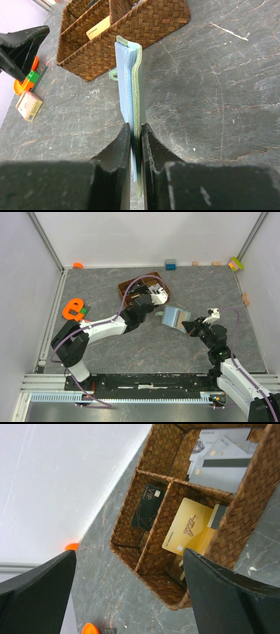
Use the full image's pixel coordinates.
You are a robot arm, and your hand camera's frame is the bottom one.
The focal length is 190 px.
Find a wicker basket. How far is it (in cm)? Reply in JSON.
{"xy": [249, 498], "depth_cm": 20.2}
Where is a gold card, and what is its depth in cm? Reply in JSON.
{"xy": [187, 528], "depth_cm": 29.1}
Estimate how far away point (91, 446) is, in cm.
45.9
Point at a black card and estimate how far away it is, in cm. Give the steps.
Location: (146, 506)
Endpoints: (139, 528), (156, 486)
Size in the image = √((156 - 139)² + (528 - 486)²) = 45 px
Actual size ≈ 8.6 cm
Depth = focal length · actual size / size in the image = 190 · 8.6 / 45 = 36.3 cm
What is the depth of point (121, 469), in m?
0.520
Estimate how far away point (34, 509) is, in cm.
53.0
